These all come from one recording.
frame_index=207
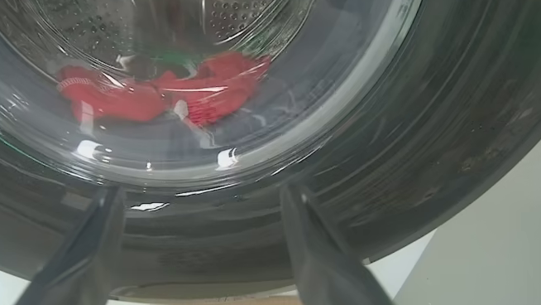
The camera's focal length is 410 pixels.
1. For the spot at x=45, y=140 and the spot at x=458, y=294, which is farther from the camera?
The spot at x=458, y=294
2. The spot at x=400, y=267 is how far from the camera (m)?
0.45 meters
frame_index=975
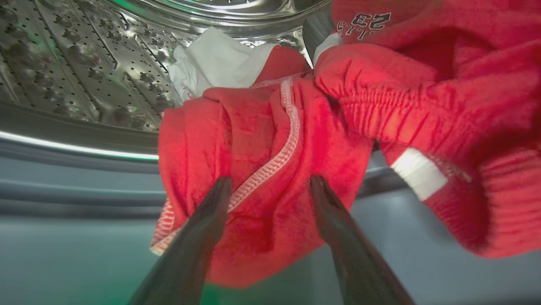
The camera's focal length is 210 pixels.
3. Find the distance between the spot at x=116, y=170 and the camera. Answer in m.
0.12 meters
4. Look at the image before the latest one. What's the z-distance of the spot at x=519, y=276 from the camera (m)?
0.74 meters
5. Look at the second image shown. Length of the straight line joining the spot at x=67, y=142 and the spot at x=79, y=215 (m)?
0.04 meters
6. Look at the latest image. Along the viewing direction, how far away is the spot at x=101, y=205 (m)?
0.10 meters
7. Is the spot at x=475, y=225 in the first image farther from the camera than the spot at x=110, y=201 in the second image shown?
Yes
